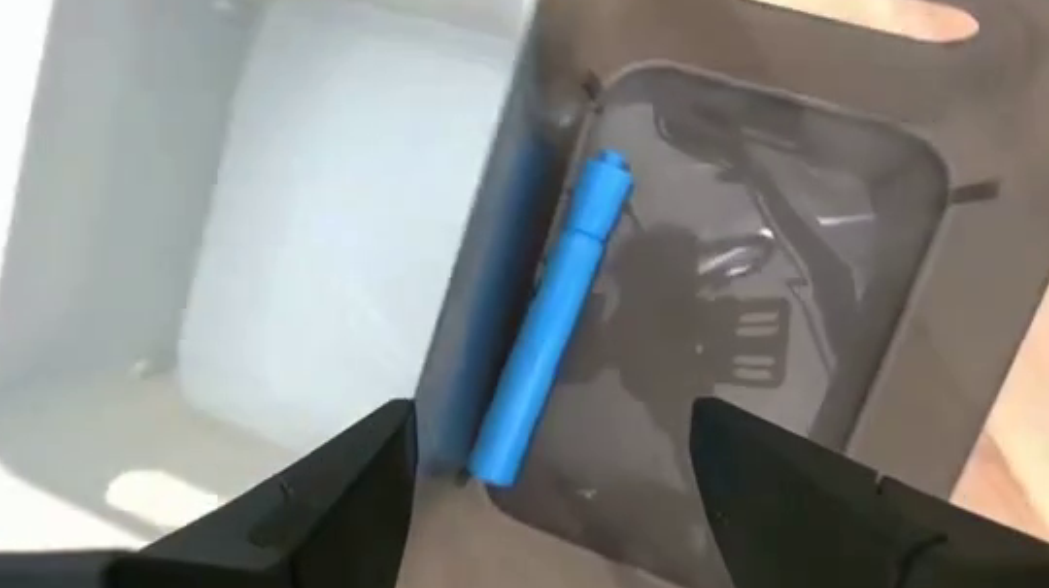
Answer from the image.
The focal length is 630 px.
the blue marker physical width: 1.7 cm
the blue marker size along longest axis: 12.3 cm
